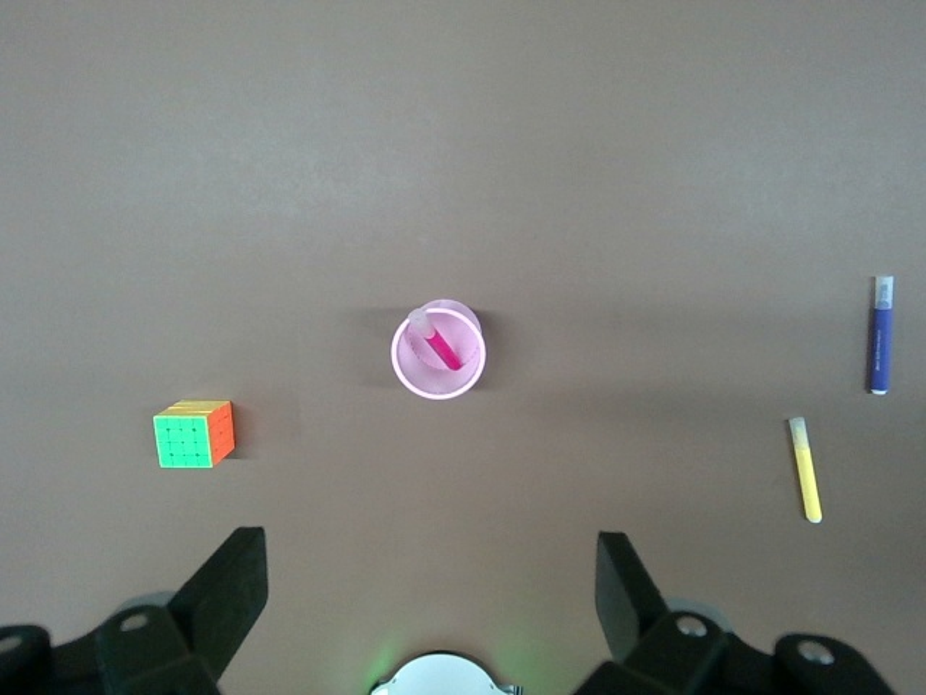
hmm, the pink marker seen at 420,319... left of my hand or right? left
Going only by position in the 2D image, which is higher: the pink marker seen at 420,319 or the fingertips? the pink marker seen at 420,319
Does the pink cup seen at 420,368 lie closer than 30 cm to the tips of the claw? no
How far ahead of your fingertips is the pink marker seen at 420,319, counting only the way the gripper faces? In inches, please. 14.7 in
